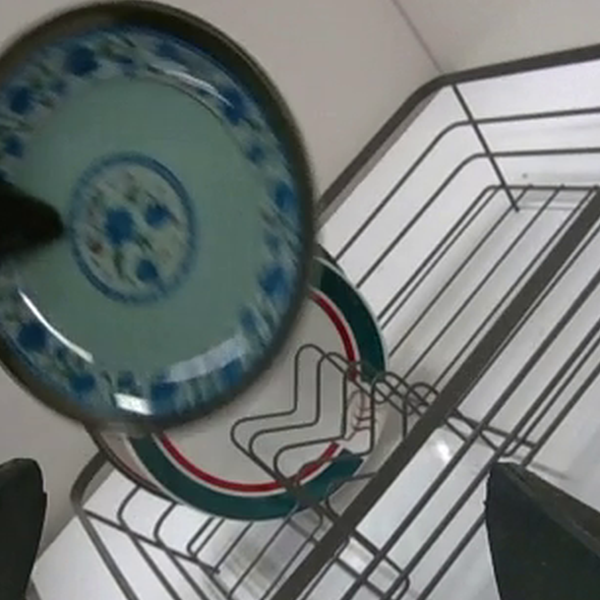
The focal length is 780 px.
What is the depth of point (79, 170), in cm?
28.5
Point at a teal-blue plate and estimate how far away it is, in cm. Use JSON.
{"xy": [126, 115], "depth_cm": 27.5}
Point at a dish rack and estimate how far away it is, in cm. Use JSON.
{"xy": [538, 197], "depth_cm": 59.2}
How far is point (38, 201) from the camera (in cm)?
28.7
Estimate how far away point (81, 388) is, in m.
0.293
